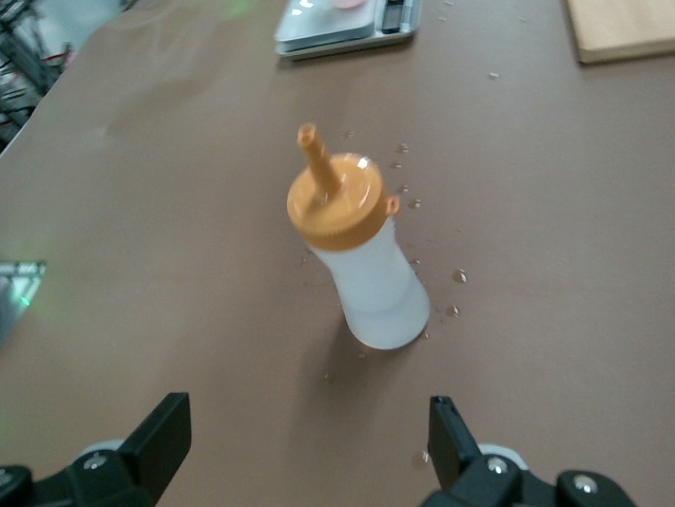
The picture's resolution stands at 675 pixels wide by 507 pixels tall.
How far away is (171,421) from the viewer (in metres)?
0.13

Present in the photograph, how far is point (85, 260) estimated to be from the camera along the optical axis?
0.49 meters

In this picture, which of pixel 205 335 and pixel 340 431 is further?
pixel 205 335

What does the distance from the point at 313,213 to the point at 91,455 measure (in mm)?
140

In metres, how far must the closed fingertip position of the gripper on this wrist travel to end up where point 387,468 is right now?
0.15

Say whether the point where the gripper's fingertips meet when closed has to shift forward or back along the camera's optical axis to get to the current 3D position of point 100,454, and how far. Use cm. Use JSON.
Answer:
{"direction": "back", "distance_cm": 5.6}

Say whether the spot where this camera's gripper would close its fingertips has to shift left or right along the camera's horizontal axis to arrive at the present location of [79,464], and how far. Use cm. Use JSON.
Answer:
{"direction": "left", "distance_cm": 5.5}

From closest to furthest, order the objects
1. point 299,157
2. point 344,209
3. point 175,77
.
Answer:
point 344,209 < point 299,157 < point 175,77

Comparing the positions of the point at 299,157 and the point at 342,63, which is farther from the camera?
the point at 342,63

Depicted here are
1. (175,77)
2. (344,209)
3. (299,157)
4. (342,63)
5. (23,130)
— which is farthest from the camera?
(23,130)

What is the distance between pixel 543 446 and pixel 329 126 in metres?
0.39

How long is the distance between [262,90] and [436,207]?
33.7 centimetres

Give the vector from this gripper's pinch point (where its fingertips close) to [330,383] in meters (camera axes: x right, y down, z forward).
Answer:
(0.003, 0.042, 0.160)

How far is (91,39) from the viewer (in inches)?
34.01

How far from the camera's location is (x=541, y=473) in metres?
0.26

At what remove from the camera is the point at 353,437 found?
11.74 inches

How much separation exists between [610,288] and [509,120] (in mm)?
204

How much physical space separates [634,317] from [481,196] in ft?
0.51

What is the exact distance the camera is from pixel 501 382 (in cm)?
29.1

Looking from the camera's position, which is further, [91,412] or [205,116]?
[205,116]

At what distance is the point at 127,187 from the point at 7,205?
0.22m

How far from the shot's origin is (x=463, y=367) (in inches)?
11.97

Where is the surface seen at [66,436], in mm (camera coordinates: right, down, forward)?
(-246, 163, 364)

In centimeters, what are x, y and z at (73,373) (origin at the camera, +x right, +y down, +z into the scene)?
(-26.4, 11.7, 40.0)

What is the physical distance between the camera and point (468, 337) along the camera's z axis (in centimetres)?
31.4

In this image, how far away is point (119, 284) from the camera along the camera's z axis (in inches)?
17.67

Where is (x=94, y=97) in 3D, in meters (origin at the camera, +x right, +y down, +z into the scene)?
(-0.432, -0.277, 0.710)
